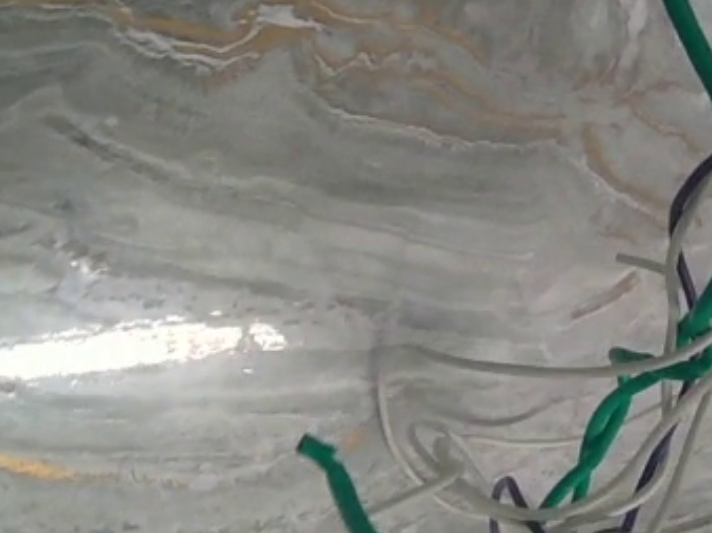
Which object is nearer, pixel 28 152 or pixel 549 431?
pixel 28 152

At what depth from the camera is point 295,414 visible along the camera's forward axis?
0.172 meters

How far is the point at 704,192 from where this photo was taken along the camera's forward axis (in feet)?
0.693

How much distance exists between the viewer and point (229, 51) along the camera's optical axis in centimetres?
13.7

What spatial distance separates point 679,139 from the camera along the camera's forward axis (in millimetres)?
200

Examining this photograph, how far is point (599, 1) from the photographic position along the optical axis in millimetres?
170

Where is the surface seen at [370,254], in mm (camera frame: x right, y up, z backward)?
(3, 2, -166)

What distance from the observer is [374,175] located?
0.159m

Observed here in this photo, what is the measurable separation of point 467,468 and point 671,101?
0.105 metres

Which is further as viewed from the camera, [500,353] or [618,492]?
[618,492]

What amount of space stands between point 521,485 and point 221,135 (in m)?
0.132

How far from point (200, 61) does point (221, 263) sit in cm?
3.5

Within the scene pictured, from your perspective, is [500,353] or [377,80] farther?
[500,353]

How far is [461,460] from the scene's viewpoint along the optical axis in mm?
204

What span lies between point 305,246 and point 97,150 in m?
0.041

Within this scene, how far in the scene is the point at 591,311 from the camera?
208mm

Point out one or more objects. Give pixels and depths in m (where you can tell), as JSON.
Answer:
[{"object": "cables", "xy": [700, 403]}, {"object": "marble table", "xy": [175, 236], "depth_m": 0.144}]

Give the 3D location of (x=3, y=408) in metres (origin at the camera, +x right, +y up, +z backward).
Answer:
(-0.056, -0.023, -0.142)
